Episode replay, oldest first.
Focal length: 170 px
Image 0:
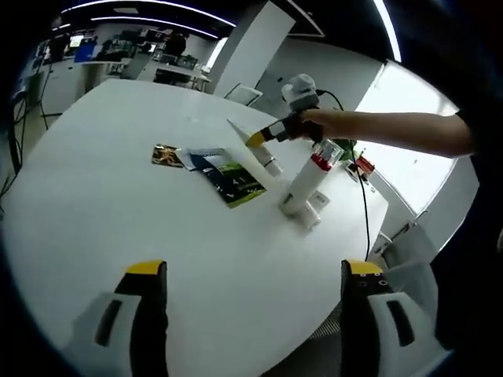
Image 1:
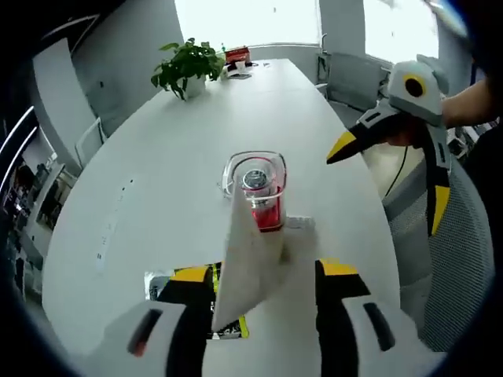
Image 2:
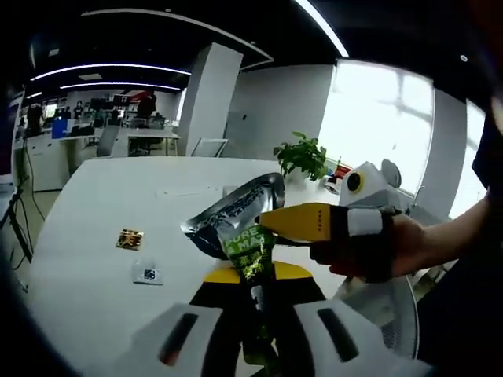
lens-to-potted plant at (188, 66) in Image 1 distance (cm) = 56
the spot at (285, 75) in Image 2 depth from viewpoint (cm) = 271
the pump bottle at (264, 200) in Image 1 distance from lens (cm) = 11
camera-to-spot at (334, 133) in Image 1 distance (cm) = 38
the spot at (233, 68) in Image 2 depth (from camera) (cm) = 258
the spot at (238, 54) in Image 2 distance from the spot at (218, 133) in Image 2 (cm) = 171
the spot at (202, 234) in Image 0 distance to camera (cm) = 21
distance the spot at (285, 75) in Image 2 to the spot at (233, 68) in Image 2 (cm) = 103
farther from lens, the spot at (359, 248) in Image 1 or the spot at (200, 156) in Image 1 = spot at (200, 156) in Image 1
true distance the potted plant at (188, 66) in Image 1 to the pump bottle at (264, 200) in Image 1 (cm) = 77
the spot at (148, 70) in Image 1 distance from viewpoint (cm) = 159
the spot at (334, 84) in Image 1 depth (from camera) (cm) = 112
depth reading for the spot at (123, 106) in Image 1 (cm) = 194
